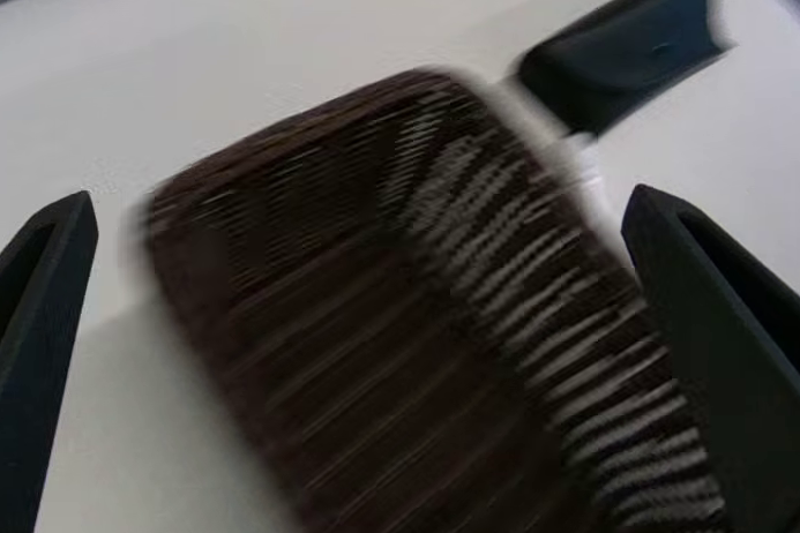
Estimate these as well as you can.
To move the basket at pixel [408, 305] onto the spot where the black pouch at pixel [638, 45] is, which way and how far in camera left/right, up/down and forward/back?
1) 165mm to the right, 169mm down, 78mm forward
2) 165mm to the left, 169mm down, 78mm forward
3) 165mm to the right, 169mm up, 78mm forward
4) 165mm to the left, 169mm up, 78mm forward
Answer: 3) 165mm to the right, 169mm up, 78mm forward
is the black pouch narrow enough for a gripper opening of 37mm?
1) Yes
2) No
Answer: 2) No
